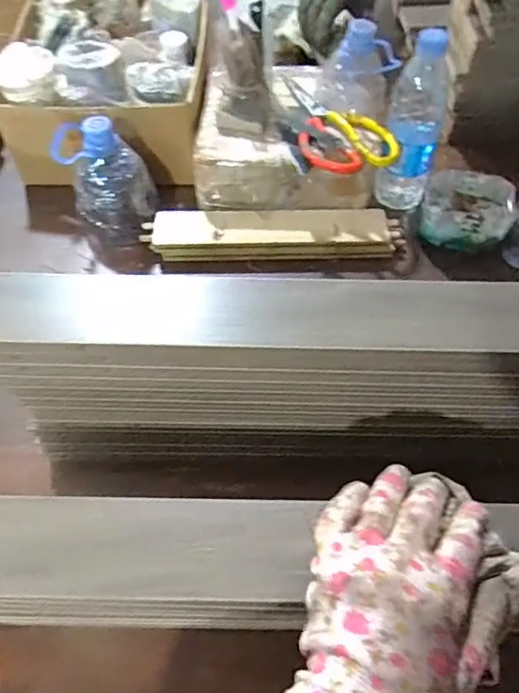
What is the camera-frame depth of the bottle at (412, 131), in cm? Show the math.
Opposite edges: (433, 28), (397, 210)
Physical span across the line of sight ≈ 22.9 cm
Apparent span = √((433 − 397)² + (210 − 28)²) = 186 px
Focal length ≈ 530 px
Distance from the camera = focal length × physical span ÷ apparent span = 530 × 22.9 ÷ 186 = 65.3 cm
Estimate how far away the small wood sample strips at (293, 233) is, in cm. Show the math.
Opposite edges: (150, 236), (403, 234)
Physical span across the line of sight ≈ 32.0 cm
Apparent span = √((403 − 150)² + (236 − 234)²) = 253 px
Distance from the camera = focal length × physical span ÷ apparent span = 530 × 32.0 ÷ 253 = 67.0 cm
